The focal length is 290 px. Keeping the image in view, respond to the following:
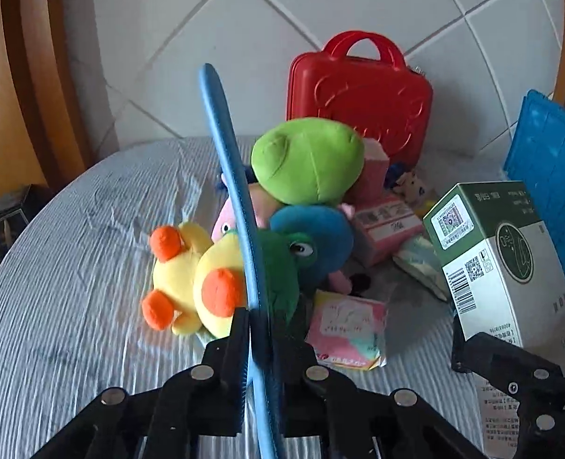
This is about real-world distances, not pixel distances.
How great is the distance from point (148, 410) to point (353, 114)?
584mm

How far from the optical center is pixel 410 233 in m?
0.390

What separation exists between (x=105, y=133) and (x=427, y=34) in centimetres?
97.1

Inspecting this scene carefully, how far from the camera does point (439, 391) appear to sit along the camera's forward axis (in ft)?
0.856

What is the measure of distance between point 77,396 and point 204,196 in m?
0.396

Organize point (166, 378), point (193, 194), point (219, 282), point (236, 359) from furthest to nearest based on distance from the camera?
point (193, 194), point (166, 378), point (219, 282), point (236, 359)

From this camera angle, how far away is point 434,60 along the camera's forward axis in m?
0.608

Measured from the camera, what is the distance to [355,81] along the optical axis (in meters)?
0.497

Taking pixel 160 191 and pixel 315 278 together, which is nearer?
pixel 315 278

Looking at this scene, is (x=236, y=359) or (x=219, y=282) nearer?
(x=236, y=359)

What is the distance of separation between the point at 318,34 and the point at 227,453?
2.633ft

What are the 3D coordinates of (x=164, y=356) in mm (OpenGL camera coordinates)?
(-134, -147, -286)

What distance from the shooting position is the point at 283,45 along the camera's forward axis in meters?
0.602

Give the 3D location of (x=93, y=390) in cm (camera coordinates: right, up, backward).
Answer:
(-21.3, -18.6, -23.6)

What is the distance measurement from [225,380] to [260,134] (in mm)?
755

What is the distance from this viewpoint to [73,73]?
22.49 inches

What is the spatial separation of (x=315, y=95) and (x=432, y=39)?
0.434 meters

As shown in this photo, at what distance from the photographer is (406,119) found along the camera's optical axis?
1.770 feet

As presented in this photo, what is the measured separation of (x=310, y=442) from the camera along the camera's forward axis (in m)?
0.225

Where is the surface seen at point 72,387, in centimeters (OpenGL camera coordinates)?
(-24.6, -18.8, -23.2)

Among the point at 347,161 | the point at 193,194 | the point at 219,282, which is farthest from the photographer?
the point at 193,194

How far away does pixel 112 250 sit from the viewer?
0.403 m

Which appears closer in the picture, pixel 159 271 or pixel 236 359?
pixel 236 359
